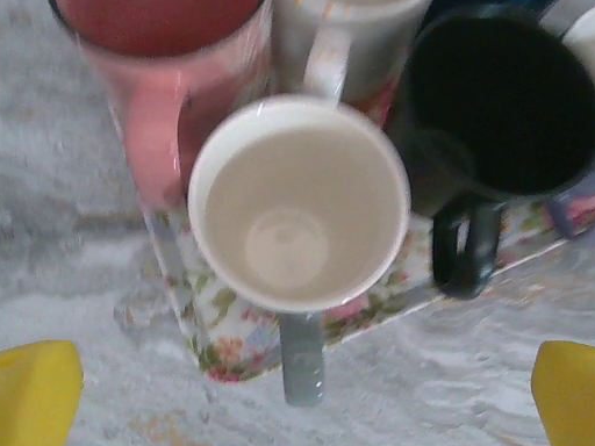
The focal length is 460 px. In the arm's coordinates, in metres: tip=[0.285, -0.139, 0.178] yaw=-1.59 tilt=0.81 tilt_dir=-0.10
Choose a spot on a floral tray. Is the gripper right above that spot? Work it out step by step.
Floral tray: at (219, 340)
Spot straight below the gripper: (287, 367)
Gap right in the picture ~ -0.033 m
Gap up in the picture ~ 0.013 m
Picture right, in the arm's axes = (cos(yaw), sin(yaw)) = (cos(-1.59), sin(-1.59)) = (-0.019, -1.000)
Picture up, in the arm's axes = (-sin(yaw), cos(yaw)) = (1.000, -0.019)
Move = gap right * picture right + gap up * picture up = -0.033 * (-0.019, -1.000) + 0.013 * (1.000, -0.019) = (0.014, 0.033) m
Goal = tip + move = (0.285, -0.139) + (0.014, 0.033) = (0.299, -0.106) m
Length of the move = sqrt(0.014**2 + 0.033**2) = 0.036 m
Lined up (within 0.02 m)? 0.036 >= 0.02, so no
